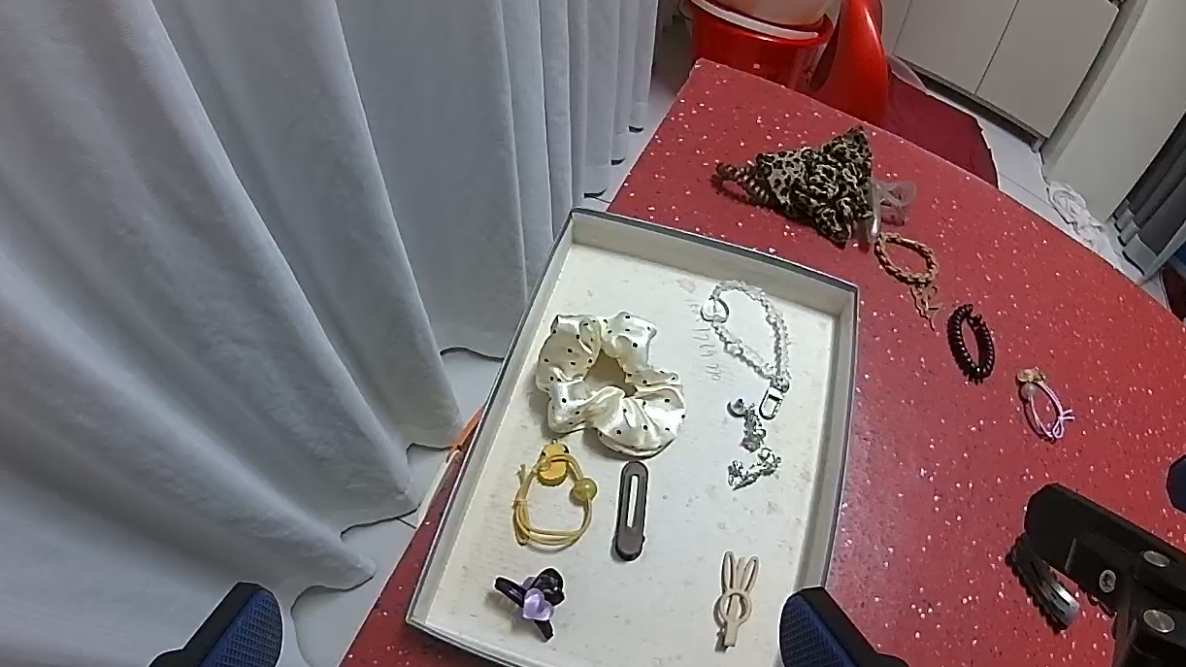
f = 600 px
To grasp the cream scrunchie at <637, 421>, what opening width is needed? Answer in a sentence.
The width across the cream scrunchie at <637, 421> works out to 9.1 cm.
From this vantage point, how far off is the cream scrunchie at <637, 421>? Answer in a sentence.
From the viewpoint of this photo, the cream scrunchie at <637, 421> is 34.1 cm away.
